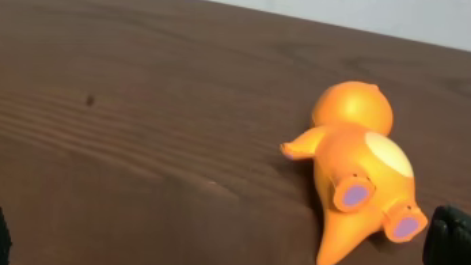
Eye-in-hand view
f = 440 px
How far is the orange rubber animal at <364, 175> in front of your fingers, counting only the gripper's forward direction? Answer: 14.3 cm
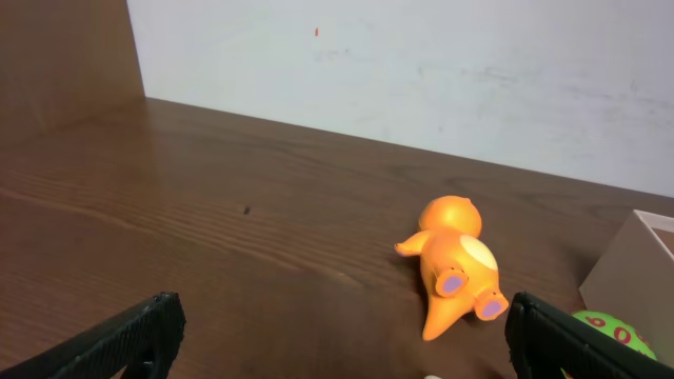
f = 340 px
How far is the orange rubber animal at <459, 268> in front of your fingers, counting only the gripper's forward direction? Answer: 14.3 cm
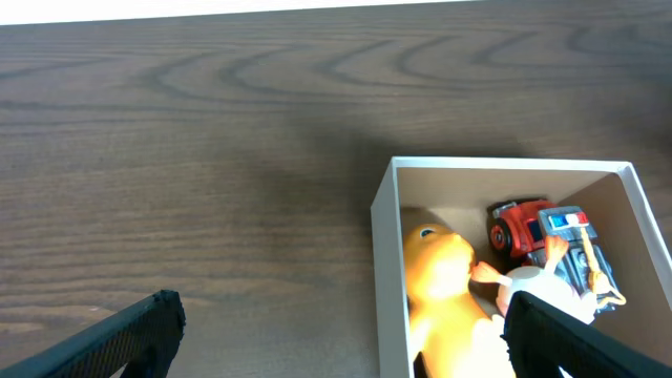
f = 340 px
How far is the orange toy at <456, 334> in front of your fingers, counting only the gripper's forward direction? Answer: 8.9 cm
